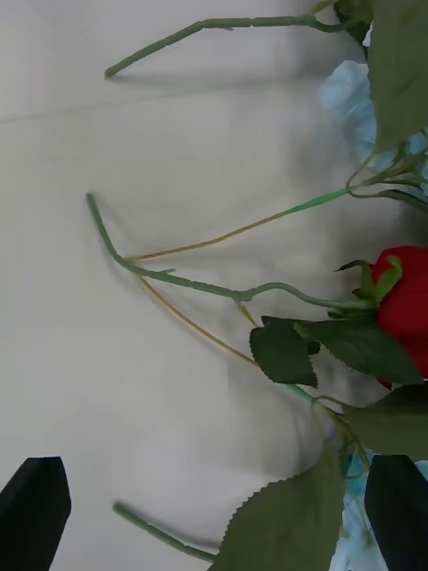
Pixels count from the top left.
the camera and the surface at (351, 94) less than 10cm apart?
[a] No
[b] Yes
[a]
Determine whether the surface at (388, 120) is positioned farther from the camera than the surface at (178, 41).
[a] No
[b] Yes
[a]
does the surface at (173, 167) exceed 20cm in distance from the camera
[a] No
[b] Yes
[b]
Would the surface at (138, 430) be more than 20cm from the camera in this shot?
[a] Yes
[b] No
[a]
